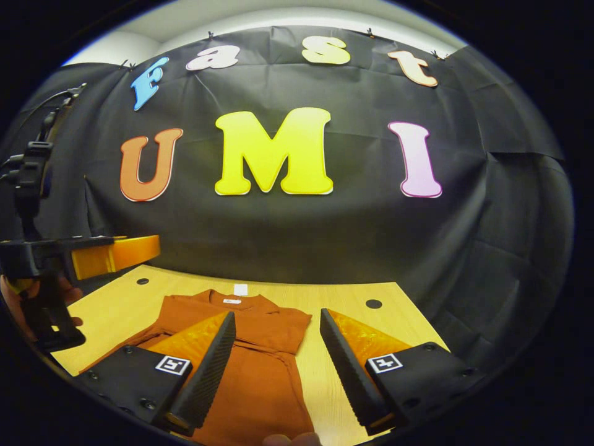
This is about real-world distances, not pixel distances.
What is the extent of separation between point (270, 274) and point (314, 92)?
740 millimetres

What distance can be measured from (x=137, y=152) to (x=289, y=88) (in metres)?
0.63

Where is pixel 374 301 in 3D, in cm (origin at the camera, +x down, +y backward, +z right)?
(28.4, -56.5, 25.9)

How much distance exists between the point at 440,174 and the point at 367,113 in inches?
13.57

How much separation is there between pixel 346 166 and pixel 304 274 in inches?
16.75

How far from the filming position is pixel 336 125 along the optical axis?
542mm

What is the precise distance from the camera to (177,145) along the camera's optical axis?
21.86 inches

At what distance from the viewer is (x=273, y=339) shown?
0.36 meters

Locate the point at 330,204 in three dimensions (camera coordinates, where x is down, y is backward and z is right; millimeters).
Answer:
(-62, -585, 101)

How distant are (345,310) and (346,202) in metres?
0.36

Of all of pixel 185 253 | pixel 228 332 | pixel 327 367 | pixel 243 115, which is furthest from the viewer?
pixel 185 253

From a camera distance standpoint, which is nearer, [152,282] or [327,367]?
[327,367]

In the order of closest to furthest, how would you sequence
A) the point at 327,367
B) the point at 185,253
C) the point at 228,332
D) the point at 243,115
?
the point at 228,332 → the point at 327,367 → the point at 243,115 → the point at 185,253

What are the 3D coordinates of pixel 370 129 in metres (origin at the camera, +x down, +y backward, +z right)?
(-0.340, -0.542, 0.242)

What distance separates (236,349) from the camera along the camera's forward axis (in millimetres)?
334

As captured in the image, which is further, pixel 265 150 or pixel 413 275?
pixel 413 275

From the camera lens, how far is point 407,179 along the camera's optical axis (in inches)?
21.98

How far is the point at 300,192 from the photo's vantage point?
57.7 cm

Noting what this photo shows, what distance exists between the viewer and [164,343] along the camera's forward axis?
0.08 meters

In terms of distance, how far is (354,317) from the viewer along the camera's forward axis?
488mm

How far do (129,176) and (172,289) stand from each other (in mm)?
532

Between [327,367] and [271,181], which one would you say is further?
[271,181]

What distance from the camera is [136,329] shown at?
311 millimetres
